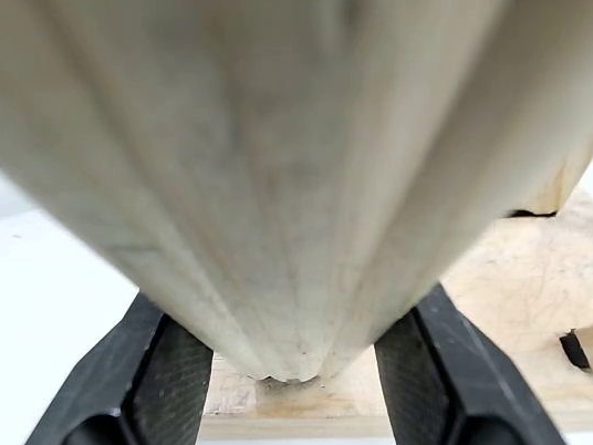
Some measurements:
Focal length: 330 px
Measure how much further back point 270,389 is relative to point 391,328. (Unit: cm)
Answer: About 3.6 cm.
